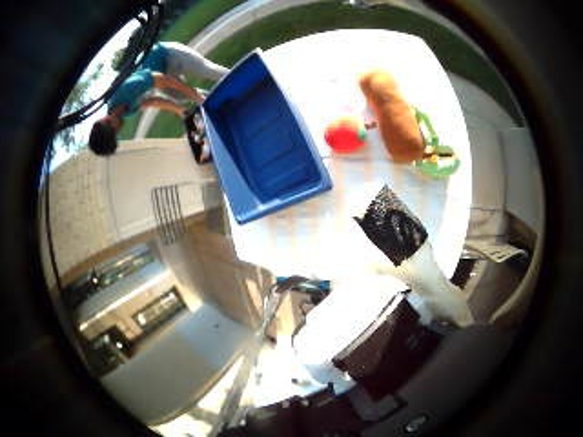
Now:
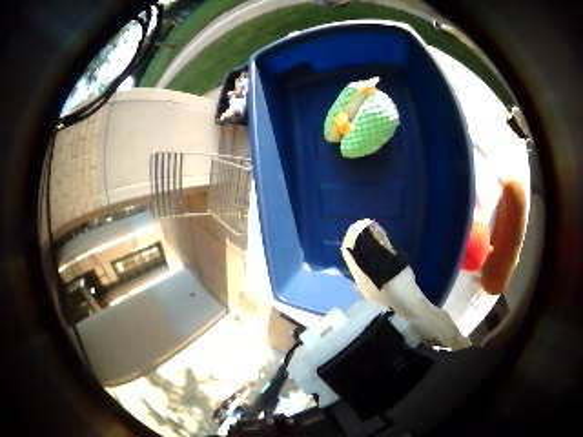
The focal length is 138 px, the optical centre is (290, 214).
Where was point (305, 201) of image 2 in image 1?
[249, 166]
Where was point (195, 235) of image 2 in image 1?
[206, 266]
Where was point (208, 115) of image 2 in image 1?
[190, 152]
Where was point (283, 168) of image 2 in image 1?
[231, 151]
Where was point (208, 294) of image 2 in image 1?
[231, 321]
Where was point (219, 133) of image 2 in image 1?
[203, 165]
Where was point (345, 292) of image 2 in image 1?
[280, 202]
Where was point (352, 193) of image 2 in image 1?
[269, 149]
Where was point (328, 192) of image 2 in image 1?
[258, 154]
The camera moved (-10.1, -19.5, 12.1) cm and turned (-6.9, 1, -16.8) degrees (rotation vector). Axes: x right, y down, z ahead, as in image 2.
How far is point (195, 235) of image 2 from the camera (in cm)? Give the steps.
Same point in image 1: (206, 266)
Lens distortion: too large to triangulate
Depth ≈ 231.3 cm
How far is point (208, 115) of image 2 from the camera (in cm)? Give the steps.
Same point in image 1: (190, 152)
Lens distortion: too large to triangulate
Depth ≈ 94.2 cm
